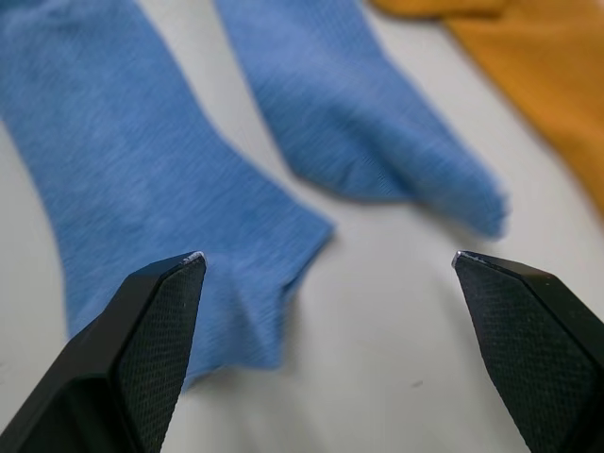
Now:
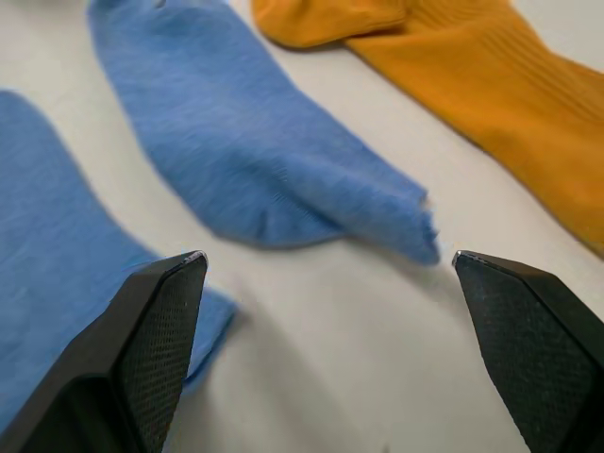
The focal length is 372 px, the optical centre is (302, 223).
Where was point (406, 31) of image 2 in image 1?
[502, 19]
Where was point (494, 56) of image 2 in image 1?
[585, 61]
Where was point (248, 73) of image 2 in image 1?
[346, 31]
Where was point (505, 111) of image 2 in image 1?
[582, 117]
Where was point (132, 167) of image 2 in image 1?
[227, 99]
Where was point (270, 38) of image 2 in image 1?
[373, 1]
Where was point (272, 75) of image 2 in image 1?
[368, 37]
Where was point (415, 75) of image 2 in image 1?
[504, 65]
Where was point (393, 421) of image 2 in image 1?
[428, 361]
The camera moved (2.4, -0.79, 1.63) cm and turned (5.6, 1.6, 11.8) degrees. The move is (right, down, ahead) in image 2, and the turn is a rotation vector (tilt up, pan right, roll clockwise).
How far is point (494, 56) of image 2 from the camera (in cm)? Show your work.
In image 1: (585, 61)
Lens distortion: small
Corrected for the turn = (585, 61) rotated by (-5.6, -1.6, -11.8) degrees = (525, 56)
Shift in x = 525 - 494 = 31 px
Pixels from centre = 525 - 302 = 223 px
Depth = (focal length * move right - pixels from centre * move ahead) / shift = (372 * 2.4 - 223 * 1.63) / 31 = (892.8 - 363.49) / 31 = 529.31 / 31 = 17.1 cm
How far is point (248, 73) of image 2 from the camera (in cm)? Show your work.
In image 1: (346, 31)
Lens distortion: small
Corrected for the turn = (346, 31) rotated by (-5.6, -1.6, -11.8) degrees = (299, 71)
Shift in x = 299 - 248 = 51 px
Pixels from centre = 299 - 302 = -3 px
Depth = (focal length * move right - pixels from centre * move ahead) / shift = (372 * 2.4 - (-3) * 1.63) / 51 = (892.8 - (-4.89)) / 51 = 897.69 / 51 = 17.6 cm
